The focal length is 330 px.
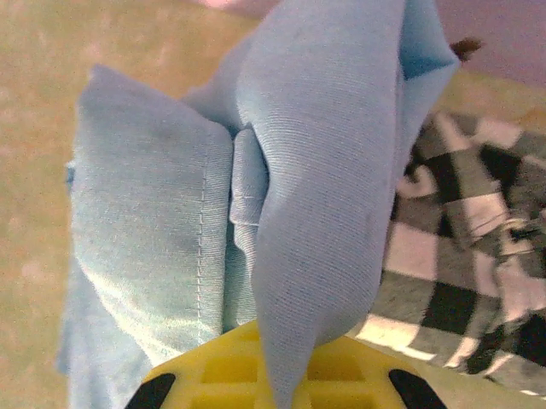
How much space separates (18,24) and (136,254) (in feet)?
1.197

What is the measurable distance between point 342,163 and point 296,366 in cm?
4.4

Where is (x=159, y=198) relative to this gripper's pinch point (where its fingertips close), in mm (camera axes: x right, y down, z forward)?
(-42, -39, 21)

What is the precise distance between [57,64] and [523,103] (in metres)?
0.493

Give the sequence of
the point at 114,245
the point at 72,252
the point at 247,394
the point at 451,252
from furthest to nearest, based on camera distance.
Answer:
1. the point at 72,252
2. the point at 451,252
3. the point at 114,245
4. the point at 247,394

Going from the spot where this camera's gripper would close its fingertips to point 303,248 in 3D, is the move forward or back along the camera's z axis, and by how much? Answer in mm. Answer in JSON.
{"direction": "back", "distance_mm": 24}

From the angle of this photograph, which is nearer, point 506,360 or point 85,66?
point 506,360

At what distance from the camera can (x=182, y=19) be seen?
0.350 meters

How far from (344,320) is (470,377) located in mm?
312

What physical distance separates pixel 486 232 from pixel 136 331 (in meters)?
0.250

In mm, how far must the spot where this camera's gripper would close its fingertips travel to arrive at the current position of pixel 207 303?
32

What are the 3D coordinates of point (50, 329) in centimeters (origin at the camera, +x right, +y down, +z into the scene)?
(-19.1, 10.6, 27.9)

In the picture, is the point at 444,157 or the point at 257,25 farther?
the point at 257,25

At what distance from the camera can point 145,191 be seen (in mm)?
114

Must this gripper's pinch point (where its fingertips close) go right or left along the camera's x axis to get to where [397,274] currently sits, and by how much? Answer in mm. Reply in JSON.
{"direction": "right", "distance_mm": 84}

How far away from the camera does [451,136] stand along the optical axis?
260mm

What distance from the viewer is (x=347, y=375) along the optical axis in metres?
0.070

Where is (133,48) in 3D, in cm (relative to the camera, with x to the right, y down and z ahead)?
(-14.6, -16.1, 33.8)

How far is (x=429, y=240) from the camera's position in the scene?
0.788 feet

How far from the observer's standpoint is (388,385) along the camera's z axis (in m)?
0.058

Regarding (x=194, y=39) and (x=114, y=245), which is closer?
(x=114, y=245)

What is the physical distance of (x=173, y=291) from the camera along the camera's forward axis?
0.113 metres

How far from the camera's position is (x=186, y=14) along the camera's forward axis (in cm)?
35.1

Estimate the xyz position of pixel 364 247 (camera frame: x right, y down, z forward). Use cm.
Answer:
(1.9, 0.9, 7.1)

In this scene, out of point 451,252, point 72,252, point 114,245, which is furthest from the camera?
point 72,252

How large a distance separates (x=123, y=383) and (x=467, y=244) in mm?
275

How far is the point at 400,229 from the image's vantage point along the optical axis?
0.780ft
